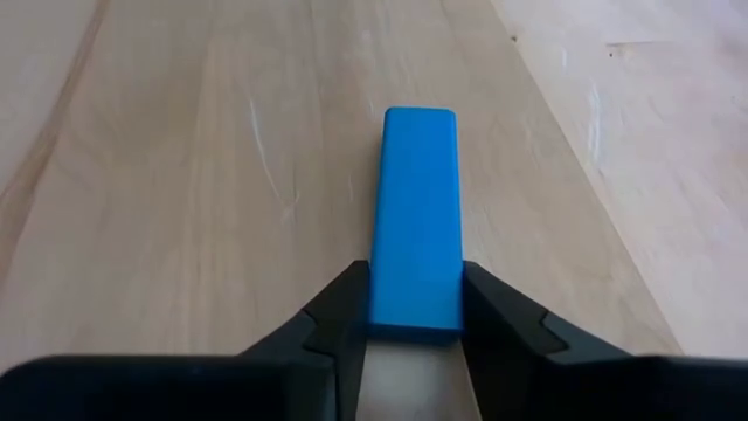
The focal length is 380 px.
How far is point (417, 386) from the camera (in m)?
0.098
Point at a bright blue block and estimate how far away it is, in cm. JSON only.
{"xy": [416, 250], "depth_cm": 9.9}
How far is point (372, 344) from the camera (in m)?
0.102
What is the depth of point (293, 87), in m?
0.149
